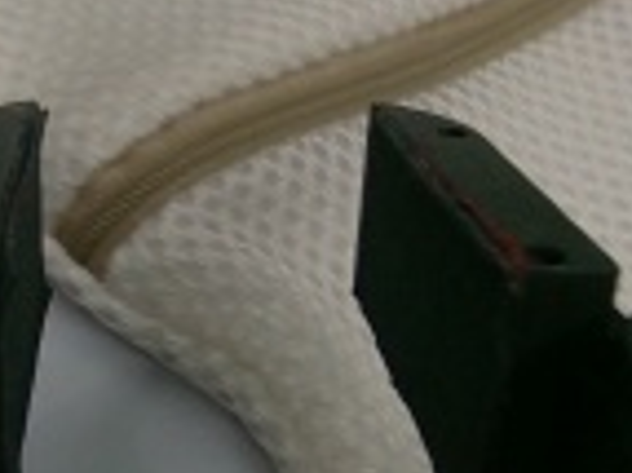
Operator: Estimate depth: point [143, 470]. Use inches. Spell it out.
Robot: five inches
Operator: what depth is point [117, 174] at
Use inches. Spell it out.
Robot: five inches
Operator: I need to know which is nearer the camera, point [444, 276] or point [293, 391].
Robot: point [444, 276]
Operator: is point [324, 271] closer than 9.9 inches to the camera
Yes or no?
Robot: yes
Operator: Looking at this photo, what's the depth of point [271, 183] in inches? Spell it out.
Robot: five inches
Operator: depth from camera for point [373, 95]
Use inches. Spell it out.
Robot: six inches
